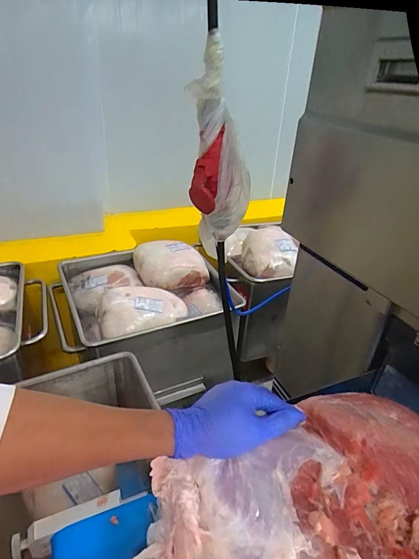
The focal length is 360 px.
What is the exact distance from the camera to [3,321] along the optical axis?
1.320m

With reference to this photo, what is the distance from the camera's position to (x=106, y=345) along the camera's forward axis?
4.134 ft

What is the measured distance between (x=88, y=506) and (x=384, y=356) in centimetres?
53.9

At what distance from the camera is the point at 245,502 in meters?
0.362

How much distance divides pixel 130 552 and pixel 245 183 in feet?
1.909

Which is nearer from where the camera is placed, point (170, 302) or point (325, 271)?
point (325, 271)

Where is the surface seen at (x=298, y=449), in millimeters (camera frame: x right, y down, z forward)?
(100, 189, 404)

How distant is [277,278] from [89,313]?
80.8 cm

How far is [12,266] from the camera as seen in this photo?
1563 millimetres

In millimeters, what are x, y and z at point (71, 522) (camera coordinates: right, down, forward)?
(-196, 344, 514)

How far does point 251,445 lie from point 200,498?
7.6 centimetres

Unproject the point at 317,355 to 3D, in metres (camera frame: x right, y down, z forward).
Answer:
(0.328, 0.230, 1.098)

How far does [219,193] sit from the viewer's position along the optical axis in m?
0.637

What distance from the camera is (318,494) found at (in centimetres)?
36.6

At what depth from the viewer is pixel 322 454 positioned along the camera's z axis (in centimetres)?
39.8

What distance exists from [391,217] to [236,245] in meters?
1.123

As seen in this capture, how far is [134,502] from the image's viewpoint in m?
0.537

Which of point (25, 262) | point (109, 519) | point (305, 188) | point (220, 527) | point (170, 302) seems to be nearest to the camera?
point (220, 527)

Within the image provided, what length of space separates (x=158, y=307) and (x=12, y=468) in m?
1.044

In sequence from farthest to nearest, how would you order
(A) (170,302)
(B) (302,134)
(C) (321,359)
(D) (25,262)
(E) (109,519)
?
1. (D) (25,262)
2. (A) (170,302)
3. (C) (321,359)
4. (B) (302,134)
5. (E) (109,519)

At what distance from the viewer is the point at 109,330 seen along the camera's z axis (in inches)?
50.60

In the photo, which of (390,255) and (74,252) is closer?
(390,255)

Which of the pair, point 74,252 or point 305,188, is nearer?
point 305,188
